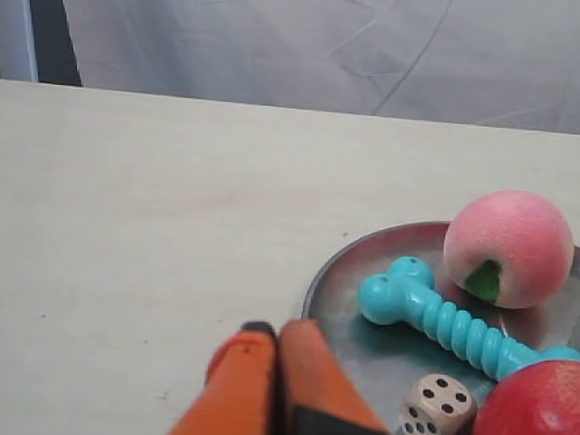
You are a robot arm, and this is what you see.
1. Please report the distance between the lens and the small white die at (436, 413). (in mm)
317
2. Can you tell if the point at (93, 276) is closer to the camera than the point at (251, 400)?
No.
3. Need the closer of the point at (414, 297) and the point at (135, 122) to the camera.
point at (414, 297)
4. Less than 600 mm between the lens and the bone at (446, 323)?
Yes.
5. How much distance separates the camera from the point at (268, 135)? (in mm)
627
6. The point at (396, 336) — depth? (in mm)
403
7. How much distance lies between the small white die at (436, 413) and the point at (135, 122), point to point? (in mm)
421
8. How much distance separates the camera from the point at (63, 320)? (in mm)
385
